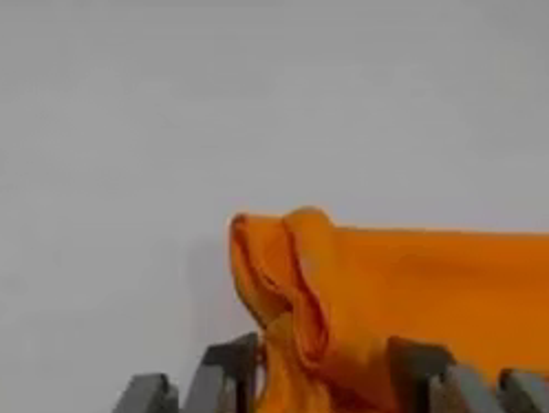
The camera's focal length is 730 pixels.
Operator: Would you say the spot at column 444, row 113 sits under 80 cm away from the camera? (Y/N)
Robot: Y
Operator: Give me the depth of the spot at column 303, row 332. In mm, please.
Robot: The depth is 254 mm.
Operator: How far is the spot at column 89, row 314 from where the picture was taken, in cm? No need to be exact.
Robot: The depth is 24 cm.
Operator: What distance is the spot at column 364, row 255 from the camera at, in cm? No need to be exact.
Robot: The spot at column 364, row 255 sits about 27 cm away.
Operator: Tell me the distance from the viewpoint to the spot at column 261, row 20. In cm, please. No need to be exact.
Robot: The spot at column 261, row 20 sits about 46 cm away.
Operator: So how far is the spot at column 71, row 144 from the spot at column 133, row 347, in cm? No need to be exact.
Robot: About 12 cm.
